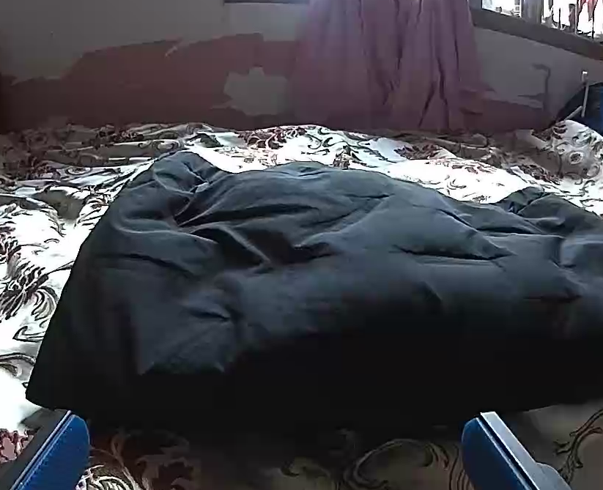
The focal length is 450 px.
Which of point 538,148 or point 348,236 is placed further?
point 538,148

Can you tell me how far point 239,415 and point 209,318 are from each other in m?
0.066

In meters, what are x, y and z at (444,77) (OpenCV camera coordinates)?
(0.475, -0.561, 1.375)

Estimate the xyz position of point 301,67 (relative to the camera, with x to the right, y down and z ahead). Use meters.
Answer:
(0.005, -0.571, 1.374)

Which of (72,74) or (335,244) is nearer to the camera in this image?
(335,244)

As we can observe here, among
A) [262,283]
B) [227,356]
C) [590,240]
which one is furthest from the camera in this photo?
[590,240]

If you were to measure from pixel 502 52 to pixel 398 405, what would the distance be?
1.540 m

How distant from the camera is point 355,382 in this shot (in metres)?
0.263

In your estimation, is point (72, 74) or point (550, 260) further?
point (72, 74)

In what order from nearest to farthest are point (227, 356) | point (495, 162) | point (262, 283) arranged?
point (227, 356)
point (262, 283)
point (495, 162)

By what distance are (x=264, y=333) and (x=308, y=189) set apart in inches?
6.40

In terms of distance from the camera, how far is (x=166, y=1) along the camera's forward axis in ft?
4.156

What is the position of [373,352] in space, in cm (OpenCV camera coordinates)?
(4.4, 6.5, 26.6)

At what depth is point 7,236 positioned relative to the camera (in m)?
0.591

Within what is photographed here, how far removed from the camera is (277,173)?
1.384 ft

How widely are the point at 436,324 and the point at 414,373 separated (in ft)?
0.109

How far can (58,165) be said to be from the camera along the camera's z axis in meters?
1.071

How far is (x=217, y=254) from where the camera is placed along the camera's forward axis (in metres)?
0.323

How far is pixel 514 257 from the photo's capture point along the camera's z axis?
321 millimetres

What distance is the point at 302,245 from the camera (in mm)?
325

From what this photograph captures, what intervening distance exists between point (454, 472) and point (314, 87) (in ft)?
4.310

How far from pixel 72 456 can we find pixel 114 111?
1492 mm

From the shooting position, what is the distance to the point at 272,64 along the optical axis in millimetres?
1383
